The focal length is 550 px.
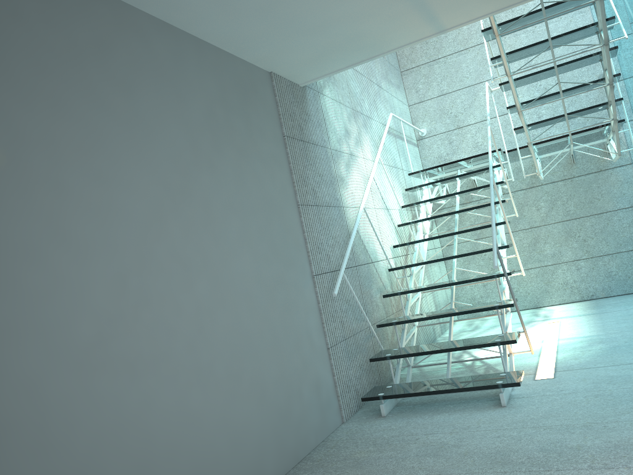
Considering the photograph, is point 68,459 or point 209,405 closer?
point 68,459

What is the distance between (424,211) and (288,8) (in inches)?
107

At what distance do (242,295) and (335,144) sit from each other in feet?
5.65

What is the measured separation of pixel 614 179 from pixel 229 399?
4.63 m

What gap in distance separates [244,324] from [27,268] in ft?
3.39

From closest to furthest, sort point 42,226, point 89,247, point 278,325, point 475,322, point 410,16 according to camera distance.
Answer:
1. point 42,226
2. point 89,247
3. point 278,325
4. point 410,16
5. point 475,322

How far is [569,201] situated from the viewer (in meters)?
5.46

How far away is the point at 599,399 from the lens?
249cm

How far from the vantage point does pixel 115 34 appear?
6.68ft

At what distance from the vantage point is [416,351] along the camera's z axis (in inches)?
123

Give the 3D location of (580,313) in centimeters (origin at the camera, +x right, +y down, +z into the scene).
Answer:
(229, 83, 476)

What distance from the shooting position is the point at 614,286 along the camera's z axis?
530 cm

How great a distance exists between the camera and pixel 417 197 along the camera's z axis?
521 cm

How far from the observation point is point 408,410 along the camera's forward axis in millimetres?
2944

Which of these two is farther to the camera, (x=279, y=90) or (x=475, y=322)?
(x=475, y=322)

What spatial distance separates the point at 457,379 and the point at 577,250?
315 centimetres

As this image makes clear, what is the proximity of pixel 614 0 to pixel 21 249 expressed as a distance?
13.7ft

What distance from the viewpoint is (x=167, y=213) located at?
2073 mm

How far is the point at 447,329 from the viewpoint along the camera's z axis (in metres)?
5.43

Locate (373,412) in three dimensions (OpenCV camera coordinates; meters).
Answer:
(0.31, 1.08, 3.04)

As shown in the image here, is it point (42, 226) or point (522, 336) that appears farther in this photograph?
point (522, 336)

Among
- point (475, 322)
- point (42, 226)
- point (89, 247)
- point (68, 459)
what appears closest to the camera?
point (68, 459)

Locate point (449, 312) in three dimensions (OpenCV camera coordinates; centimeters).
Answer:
(80, 56, 330)
